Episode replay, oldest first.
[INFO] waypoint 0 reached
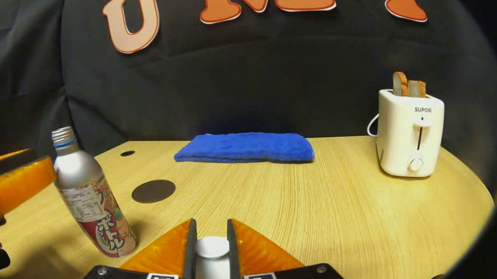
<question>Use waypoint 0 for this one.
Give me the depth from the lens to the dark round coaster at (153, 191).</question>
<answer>Depth: 0.336 m.</answer>
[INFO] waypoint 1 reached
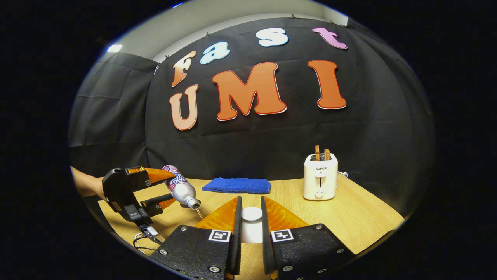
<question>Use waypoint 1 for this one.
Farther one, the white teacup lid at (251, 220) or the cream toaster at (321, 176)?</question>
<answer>My answer is the cream toaster.</answer>
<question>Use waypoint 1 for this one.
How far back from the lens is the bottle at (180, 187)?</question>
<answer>That's 0.212 m.</answer>
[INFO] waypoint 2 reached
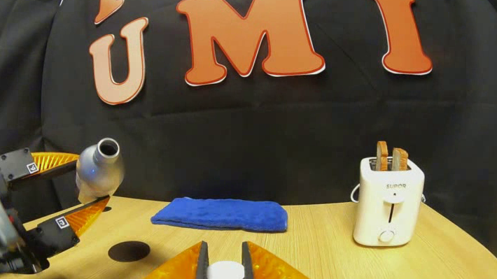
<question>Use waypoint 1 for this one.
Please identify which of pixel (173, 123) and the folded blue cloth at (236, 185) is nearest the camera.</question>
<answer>Looks like the folded blue cloth at (236, 185).</answer>
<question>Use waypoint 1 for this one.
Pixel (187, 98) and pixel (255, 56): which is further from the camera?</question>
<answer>Farther: pixel (187, 98)</answer>
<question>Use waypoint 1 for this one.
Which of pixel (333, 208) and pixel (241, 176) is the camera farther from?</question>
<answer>I think pixel (241, 176).</answer>
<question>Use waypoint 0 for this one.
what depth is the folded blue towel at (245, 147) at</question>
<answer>Roughly 0.451 m from the viewpoint.</answer>
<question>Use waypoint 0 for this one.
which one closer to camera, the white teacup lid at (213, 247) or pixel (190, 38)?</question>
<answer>The closer one is the white teacup lid at (213, 247).</answer>
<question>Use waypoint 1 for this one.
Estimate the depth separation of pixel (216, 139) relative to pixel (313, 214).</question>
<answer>Roughly 0.363 m farther from the camera.</answer>
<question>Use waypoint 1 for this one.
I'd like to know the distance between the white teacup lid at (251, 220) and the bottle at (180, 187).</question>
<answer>Straight line: 0.183 m.</answer>
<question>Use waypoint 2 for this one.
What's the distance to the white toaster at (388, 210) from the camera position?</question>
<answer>Somewhere near 0.276 m.</answer>
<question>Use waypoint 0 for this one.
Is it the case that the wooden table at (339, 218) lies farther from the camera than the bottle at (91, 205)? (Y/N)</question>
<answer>Y.</answer>
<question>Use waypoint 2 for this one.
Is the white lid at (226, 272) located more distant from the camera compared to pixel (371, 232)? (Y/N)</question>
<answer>N.</answer>
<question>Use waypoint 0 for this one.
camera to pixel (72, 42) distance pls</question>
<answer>I'd say 0.522 m.</answer>
